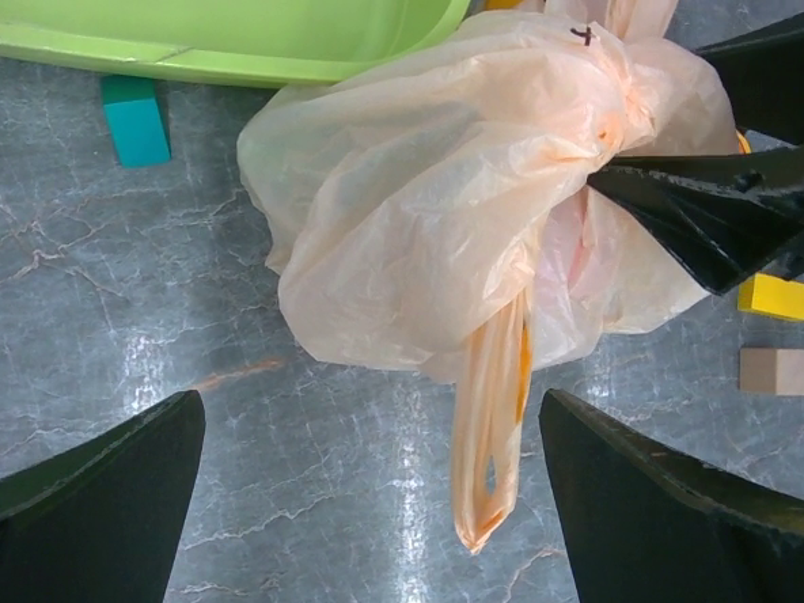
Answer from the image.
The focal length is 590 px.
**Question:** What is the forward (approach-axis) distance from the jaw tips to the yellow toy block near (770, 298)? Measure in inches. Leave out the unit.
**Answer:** 7.3

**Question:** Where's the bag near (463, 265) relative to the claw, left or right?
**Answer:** right

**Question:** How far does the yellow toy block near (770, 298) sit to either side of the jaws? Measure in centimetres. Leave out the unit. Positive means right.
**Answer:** 26.9

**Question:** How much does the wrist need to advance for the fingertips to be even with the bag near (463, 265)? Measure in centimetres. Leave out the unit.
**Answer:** 6.0

